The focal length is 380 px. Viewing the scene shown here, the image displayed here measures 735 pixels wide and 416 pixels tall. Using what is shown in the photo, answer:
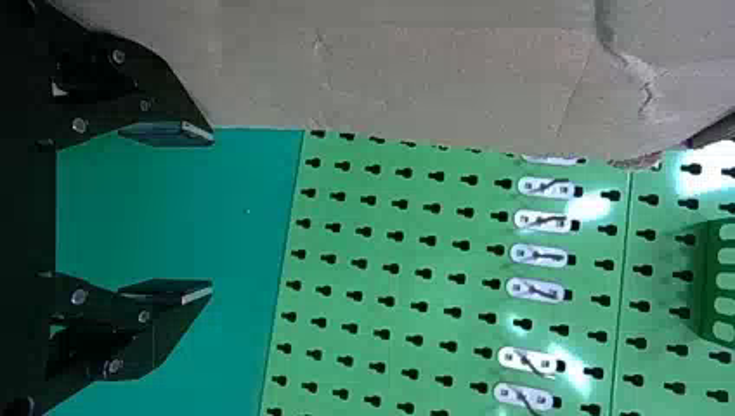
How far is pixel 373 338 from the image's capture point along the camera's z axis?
615 mm

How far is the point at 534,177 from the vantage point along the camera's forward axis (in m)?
0.601

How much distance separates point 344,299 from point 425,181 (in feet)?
0.790

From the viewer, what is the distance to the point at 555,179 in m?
0.595

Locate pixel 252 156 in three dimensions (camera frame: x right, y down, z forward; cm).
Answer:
(-16.6, -7.7, 52.9)

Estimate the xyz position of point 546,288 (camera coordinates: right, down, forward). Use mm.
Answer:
(275, 120, 577)

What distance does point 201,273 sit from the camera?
1.458ft

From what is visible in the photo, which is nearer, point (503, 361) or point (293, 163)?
point (503, 361)

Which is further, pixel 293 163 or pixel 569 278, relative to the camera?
pixel 293 163

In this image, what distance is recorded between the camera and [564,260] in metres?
0.578

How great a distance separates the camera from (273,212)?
60.2cm

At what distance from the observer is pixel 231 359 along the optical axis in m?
0.531

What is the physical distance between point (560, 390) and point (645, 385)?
118mm

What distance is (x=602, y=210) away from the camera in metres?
0.578

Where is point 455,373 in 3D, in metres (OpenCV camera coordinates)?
(0.135, 0.256, 0.588)

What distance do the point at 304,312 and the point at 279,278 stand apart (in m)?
0.073

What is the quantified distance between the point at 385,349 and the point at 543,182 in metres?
0.370

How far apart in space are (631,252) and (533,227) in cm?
14.7

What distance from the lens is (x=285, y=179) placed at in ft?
2.066

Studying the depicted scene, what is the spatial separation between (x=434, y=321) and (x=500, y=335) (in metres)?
0.103
